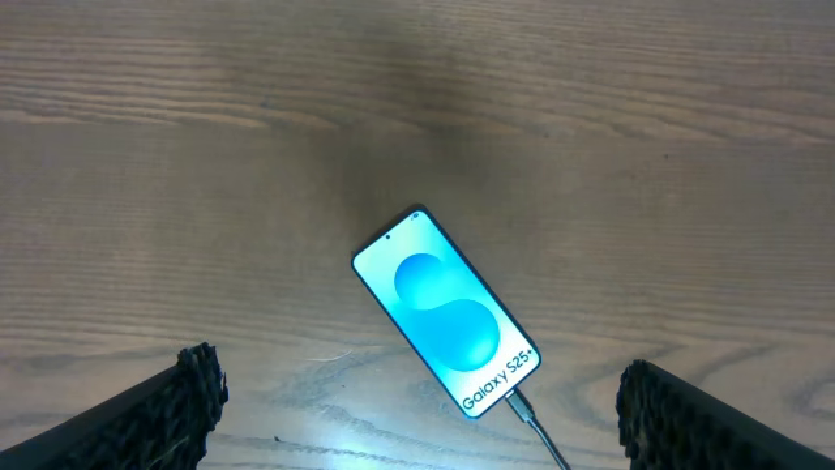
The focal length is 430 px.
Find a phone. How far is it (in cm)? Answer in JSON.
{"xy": [474, 346], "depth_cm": 32.8}
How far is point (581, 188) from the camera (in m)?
0.364
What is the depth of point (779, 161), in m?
0.378
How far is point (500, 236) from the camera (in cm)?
35.3
